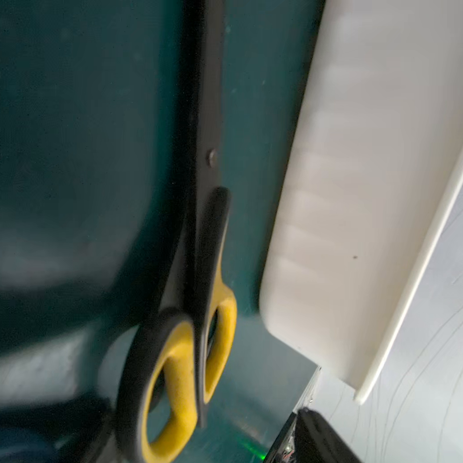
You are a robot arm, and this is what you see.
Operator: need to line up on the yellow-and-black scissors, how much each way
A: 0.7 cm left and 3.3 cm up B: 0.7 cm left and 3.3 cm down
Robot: A
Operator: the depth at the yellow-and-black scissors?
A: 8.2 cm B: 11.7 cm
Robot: A
